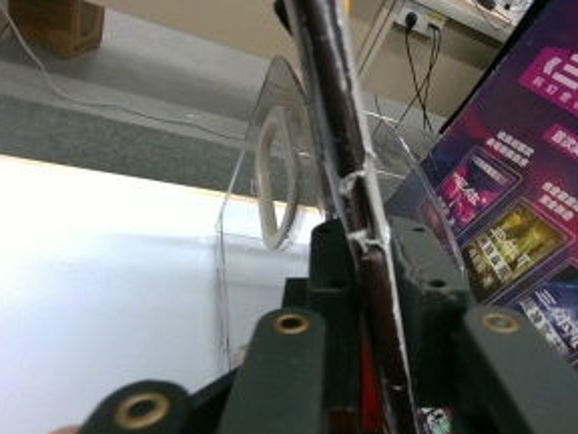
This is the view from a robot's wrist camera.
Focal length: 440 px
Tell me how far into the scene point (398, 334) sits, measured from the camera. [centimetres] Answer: 7.8 centimetres
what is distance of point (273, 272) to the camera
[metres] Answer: 0.317 metres
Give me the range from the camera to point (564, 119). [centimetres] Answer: 22.2 centimetres
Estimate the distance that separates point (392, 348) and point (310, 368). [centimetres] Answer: 2.4 centimetres
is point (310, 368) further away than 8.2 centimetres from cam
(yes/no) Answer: No
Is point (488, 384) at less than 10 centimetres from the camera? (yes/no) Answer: Yes
